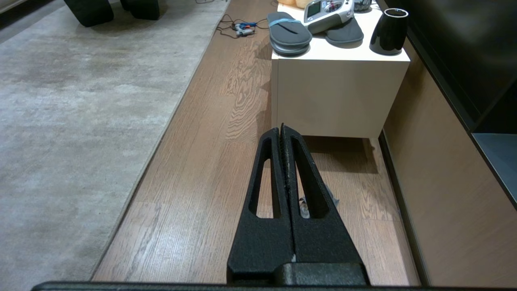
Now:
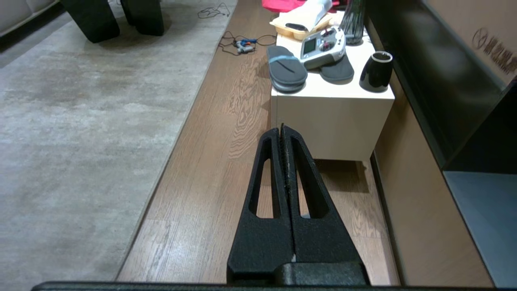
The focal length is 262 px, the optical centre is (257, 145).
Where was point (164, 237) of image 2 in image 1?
[153, 220]
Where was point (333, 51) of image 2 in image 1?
[341, 11]
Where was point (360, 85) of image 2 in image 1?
[370, 48]
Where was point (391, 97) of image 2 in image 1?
[407, 59]
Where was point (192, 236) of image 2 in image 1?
[184, 219]
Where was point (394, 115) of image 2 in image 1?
[407, 85]
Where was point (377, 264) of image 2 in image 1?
[389, 248]
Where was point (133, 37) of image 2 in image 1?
[127, 21]
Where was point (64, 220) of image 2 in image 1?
[44, 202]
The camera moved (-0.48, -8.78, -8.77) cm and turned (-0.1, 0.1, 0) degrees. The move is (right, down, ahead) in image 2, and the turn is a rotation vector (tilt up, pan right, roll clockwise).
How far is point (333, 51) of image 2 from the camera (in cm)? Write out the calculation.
Same point in image 1: (341, 11)
Lens distortion: small
With the camera's turn undone = (341, 11) rotated by (0.1, -0.1, 0) degrees = (341, 10)
Parallax in y = 10 - 51 = -41 px
Pixels from centre = 10 - 145 = -135 px
Depth = (focal length * move down - pixels from centre * move ahead) / parallax = (262 * (-8.78) - (-135) * (-8.77)) / (-41) = (-2300.36 - 1183.95) / (-41) = -3484.31 / (-41) = 85.0 cm
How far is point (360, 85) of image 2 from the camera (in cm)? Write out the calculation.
Same point in image 1: (370, 48)
Lens distortion: small
With the camera's turn undone = (370, 48) rotated by (0.1, -0.1, 0) degrees = (370, 48)
Parallax in y = 48 - 85 = -37 px
Pixels from centre = 48 - 145 = -97 px
Depth = (focal length * move down - pixels from centre * move ahead) / parallax = (262 * (-8.78) - (-97) * (-8.77)) / (-37) = (-2300.36 - 850.69) / (-37) = -3151.05 / (-37) = 85.2 cm
